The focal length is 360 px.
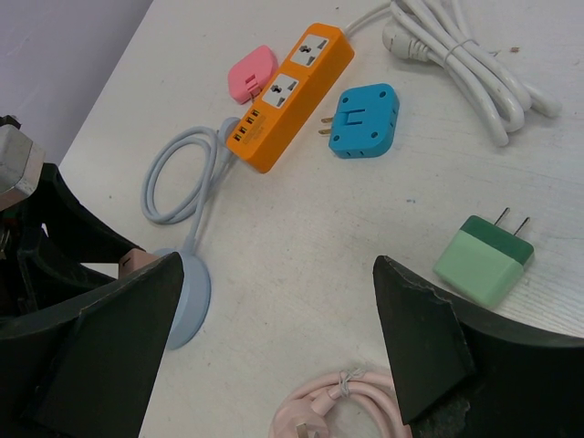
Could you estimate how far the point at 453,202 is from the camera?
0.260 metres

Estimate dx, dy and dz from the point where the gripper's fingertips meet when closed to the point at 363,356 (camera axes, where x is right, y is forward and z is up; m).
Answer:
(0.058, 0.108, -0.079)

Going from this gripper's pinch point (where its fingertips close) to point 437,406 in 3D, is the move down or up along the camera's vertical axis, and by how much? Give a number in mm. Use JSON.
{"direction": "down", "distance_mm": 28}

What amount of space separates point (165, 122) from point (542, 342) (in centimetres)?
54.6

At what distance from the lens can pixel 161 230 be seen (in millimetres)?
441

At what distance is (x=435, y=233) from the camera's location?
0.259 meters

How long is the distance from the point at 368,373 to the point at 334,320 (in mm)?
51

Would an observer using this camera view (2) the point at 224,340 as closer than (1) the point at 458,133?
No

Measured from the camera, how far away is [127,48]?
71.6 centimetres

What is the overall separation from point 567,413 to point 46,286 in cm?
29.2

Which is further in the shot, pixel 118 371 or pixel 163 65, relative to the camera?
pixel 163 65

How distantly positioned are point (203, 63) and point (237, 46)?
0.068m

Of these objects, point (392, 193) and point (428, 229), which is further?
point (392, 193)

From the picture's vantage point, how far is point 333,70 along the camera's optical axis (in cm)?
35.6

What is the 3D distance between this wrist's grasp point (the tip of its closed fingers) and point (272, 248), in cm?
18.7

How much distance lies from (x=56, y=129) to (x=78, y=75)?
0.118 metres

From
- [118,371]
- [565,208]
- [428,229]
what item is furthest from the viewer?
[428,229]

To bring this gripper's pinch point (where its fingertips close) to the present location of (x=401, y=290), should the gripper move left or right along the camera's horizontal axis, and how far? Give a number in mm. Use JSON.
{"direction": "right", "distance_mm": 41}

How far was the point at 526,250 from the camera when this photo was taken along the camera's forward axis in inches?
7.98

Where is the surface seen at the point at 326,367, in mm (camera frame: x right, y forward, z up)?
(26, 269, -108)

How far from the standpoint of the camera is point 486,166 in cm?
25.6

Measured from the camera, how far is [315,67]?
0.343 meters

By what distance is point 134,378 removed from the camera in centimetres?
10.7

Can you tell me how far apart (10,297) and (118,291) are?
0.667 feet

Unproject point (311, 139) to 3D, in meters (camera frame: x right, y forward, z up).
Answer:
(0.019, 0.356, 0.085)

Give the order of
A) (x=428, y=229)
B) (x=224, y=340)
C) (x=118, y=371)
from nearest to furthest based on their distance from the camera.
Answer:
(x=118, y=371)
(x=428, y=229)
(x=224, y=340)

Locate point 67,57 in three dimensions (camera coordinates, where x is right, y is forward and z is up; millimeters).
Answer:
(-440, 693, 327)
